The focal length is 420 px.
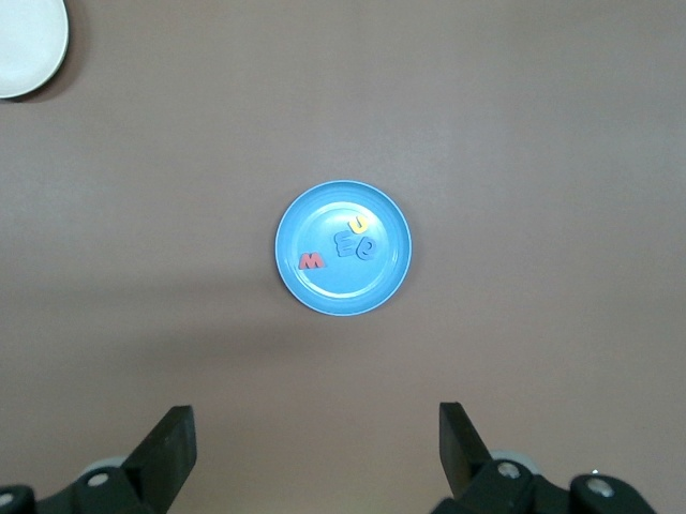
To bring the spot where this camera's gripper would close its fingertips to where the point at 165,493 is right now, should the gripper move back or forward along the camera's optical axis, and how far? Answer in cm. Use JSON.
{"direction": "back", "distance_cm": 3.9}

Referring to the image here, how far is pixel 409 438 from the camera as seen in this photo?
2.165ft

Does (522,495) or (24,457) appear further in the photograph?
(24,457)

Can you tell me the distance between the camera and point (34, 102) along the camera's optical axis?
0.580 meters

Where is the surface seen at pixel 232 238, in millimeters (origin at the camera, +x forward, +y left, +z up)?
(613, 168, 30)

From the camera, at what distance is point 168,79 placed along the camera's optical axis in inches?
23.07

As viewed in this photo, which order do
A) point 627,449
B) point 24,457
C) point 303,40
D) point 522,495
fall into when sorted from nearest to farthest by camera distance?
point 522,495 < point 303,40 < point 24,457 < point 627,449

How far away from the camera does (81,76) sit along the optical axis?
22.81 inches

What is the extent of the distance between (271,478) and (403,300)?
352 mm

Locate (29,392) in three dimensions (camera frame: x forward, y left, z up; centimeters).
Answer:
(62.0, 47.7, -20.2)

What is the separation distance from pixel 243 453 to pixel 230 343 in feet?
0.588

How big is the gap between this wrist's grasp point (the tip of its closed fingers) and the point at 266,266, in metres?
0.472

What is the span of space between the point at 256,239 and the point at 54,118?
0.331 metres

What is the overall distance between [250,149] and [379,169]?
192mm

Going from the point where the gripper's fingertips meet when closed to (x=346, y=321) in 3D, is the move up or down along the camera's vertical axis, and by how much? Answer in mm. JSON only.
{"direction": "down", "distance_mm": 37}

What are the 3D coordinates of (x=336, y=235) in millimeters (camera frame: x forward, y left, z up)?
(615, 14, 35)

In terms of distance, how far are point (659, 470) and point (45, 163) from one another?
1.080 meters

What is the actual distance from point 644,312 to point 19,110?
0.988m

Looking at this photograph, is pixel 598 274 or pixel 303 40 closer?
pixel 303 40

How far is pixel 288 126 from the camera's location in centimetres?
60.2

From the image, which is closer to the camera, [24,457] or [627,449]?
[24,457]

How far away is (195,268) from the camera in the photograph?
24.21 inches

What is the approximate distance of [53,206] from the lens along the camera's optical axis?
59.5 centimetres

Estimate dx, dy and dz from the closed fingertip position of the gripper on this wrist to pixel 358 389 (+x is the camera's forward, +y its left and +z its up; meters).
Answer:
(0.484, -0.031, -0.144)

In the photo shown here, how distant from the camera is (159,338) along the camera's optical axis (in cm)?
62.3

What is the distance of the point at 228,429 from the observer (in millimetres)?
642

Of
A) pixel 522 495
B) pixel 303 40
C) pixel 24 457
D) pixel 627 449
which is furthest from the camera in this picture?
pixel 627 449
